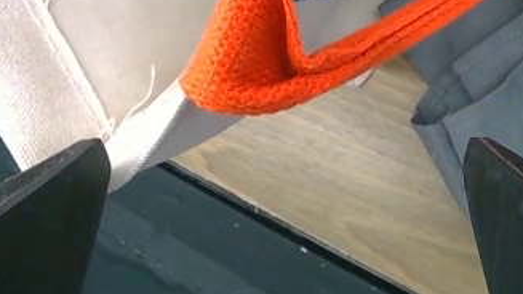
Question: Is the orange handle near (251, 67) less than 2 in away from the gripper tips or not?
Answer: Yes

